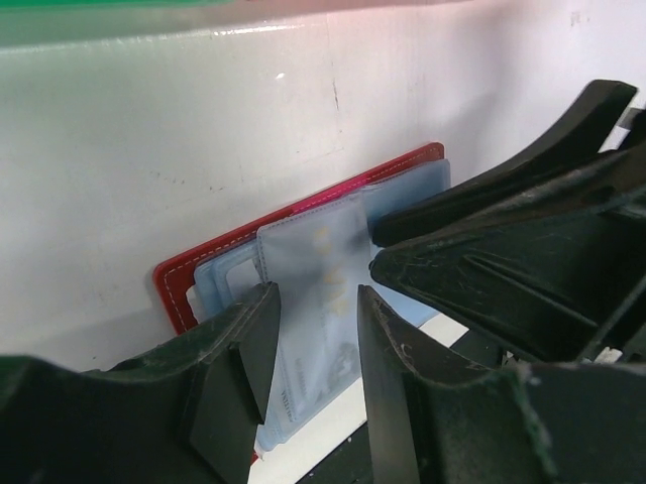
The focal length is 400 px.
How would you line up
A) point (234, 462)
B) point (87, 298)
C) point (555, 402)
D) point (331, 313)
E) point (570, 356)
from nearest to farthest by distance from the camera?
1. point (555, 402)
2. point (234, 462)
3. point (87, 298)
4. point (570, 356)
5. point (331, 313)

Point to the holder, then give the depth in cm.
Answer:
(174,285), 13.4 cm

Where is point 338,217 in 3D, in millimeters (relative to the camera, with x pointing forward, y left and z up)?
(168, -5, 12)

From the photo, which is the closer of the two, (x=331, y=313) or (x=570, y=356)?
(x=570, y=356)

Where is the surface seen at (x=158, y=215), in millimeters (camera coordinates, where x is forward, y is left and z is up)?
(126, 54, 10)

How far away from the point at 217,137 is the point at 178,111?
1.5 cm

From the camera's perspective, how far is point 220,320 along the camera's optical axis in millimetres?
102

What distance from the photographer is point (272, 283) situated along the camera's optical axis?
5.54 inches

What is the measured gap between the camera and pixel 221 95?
12.9 cm

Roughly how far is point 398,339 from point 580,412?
0.059 meters

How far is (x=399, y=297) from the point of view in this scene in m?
0.216

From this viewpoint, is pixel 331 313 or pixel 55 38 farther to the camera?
pixel 331 313

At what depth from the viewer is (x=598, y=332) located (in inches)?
5.51

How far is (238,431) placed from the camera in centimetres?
9.2

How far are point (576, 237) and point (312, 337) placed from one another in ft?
0.370

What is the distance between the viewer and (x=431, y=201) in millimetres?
179

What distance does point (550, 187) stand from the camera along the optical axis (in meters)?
0.148

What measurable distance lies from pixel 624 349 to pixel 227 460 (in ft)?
0.470
